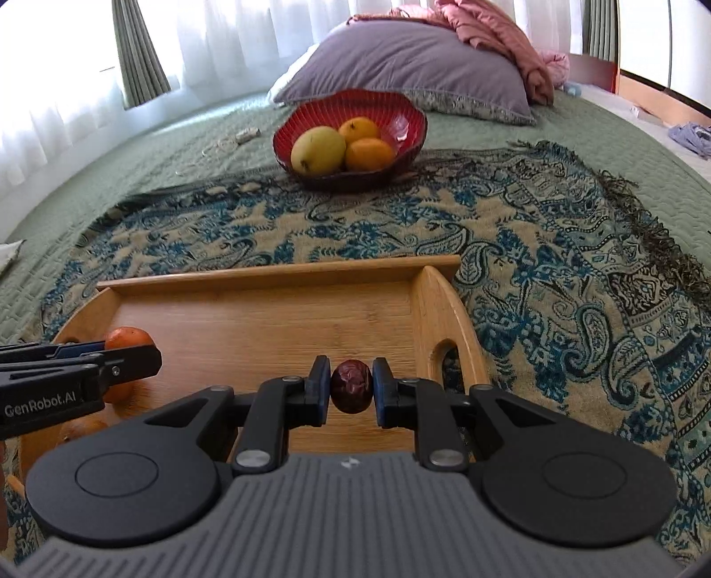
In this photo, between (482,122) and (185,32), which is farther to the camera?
(185,32)

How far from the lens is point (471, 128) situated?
0.57m

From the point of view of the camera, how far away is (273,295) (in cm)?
27.3

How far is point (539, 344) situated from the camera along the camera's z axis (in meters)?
0.21

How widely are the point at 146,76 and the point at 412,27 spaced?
1256 millimetres

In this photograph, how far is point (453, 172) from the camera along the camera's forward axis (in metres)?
0.41

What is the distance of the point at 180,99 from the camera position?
136.8 cm

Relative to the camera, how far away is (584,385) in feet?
0.57

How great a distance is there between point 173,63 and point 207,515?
6.084 feet

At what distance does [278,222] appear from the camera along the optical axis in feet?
1.21

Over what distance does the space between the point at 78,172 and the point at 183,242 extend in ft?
4.09

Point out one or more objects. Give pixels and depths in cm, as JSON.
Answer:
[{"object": "red bowl", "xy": [400, 120], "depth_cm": 43.5}, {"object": "dark red date", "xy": [351, 386], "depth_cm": 11.3}]

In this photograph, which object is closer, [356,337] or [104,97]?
[356,337]

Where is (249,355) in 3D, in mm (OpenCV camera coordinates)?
(-75, 52, 231)

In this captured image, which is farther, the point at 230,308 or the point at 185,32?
the point at 185,32

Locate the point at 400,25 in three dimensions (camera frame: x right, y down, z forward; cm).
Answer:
(13.2, -71.4, 70.2)

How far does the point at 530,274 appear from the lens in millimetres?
255

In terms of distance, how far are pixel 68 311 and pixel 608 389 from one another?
22.00 inches
